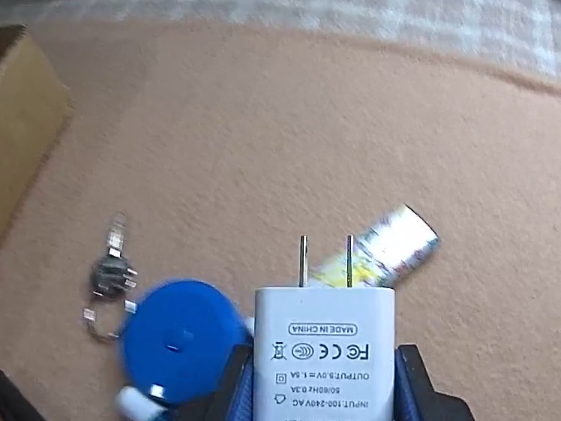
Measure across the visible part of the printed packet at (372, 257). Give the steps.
Actual size ~ 2.4 cm
Edge pixels: (357, 236), (394, 285)
Size in the image = sqrt((394 - 357)**2 + (285 - 236)**2) = 61 px
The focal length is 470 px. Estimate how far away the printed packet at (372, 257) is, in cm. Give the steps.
Depth = focal length * actual size / size in the image = 470 * 2.4 / 61 = 18.5 cm
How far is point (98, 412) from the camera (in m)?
0.169
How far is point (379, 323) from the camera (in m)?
0.107
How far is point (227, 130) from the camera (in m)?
0.226
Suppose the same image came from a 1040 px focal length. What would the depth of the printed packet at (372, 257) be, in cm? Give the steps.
Depth = focal length * actual size / size in the image = 1040 * 2.4 / 61 = 40.9 cm
